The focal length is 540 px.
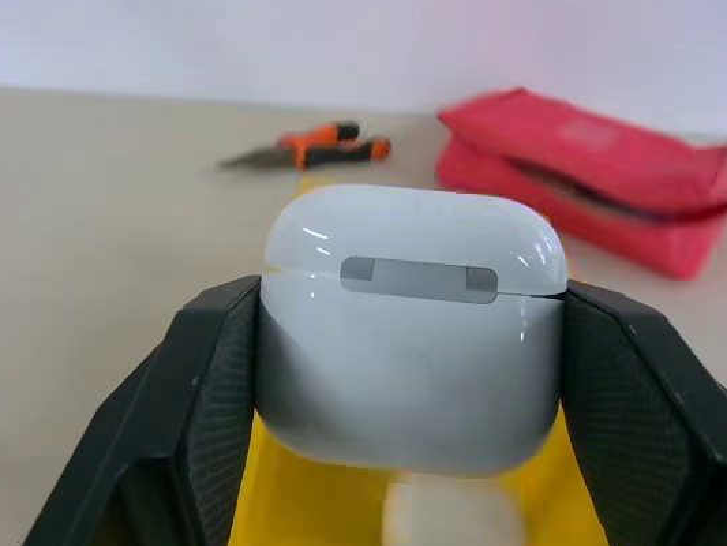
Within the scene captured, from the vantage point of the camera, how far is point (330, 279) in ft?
0.284

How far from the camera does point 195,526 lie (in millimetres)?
63

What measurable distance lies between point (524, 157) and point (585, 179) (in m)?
0.054

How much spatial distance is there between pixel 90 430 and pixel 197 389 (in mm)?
13

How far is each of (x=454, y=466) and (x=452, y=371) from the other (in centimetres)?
1.6

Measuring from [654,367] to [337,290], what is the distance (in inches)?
1.81

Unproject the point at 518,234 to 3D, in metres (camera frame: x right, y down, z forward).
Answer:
(0.025, -0.006, 0.087)

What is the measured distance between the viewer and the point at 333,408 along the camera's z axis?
86mm

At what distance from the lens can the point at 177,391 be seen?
0.063 meters

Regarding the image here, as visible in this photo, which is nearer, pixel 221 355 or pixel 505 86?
pixel 221 355

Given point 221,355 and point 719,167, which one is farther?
point 719,167

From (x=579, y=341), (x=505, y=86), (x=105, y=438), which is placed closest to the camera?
(x=105, y=438)

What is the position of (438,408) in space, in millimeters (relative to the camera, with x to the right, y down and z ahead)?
(12, 22, 85)

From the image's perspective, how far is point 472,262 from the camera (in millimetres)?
86

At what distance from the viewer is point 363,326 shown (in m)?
0.086

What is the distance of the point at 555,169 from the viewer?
42.7 centimetres

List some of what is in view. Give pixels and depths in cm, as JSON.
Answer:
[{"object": "white case", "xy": [412, 328], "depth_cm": 8.6}]

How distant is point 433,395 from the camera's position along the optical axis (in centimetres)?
8.5
